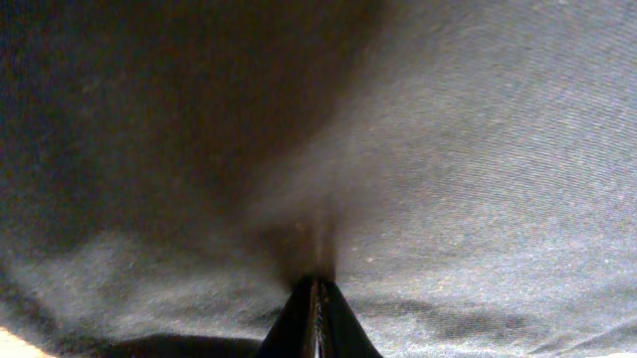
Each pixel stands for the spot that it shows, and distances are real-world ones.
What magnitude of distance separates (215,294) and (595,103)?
10.2 centimetres

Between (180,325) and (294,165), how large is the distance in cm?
6.8

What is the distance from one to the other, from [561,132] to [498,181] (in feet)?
0.054

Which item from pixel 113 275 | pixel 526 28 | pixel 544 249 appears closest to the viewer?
pixel 526 28

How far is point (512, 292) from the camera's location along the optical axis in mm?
115

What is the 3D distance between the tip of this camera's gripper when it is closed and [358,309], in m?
0.020

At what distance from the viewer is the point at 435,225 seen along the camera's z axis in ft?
0.279

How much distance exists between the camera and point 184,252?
7.7 cm

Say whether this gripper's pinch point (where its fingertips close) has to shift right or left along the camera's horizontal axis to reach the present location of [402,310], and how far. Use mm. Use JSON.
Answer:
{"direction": "right", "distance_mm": 30}

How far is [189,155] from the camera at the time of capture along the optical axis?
0.200 ft

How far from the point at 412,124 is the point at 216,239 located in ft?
0.167

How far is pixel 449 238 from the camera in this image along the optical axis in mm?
89

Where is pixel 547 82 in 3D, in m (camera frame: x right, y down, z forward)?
(0.044, -0.019, 0.062)

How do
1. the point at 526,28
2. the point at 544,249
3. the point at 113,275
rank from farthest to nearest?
the point at 544,249 > the point at 113,275 > the point at 526,28

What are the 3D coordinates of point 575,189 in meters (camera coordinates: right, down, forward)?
(0.067, 0.002, 0.084)

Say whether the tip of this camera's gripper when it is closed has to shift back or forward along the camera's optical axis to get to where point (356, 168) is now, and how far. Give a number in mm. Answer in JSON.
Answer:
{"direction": "back", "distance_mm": 26}

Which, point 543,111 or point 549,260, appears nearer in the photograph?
point 543,111

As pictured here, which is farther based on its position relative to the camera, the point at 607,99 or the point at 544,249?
the point at 544,249

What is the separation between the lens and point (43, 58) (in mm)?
47

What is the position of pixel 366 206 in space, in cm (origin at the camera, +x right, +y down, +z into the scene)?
(1.1, 0.6, 7.7)

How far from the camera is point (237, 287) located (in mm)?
90

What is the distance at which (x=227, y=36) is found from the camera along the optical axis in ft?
0.160

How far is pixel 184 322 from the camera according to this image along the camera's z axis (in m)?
0.097

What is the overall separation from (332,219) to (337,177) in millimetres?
13

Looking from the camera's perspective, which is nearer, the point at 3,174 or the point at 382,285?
the point at 3,174

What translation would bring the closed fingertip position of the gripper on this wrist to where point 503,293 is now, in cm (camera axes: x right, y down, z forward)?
(6.6, 0.7, 2.0)

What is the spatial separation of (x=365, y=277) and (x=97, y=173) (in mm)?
73
